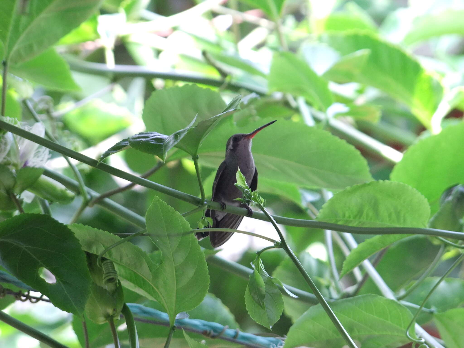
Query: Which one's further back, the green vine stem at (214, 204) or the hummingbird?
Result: the hummingbird
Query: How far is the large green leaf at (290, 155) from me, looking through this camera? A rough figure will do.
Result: ~418 mm
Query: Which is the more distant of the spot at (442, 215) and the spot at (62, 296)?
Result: the spot at (442, 215)
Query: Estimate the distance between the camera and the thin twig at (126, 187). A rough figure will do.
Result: ~388 mm
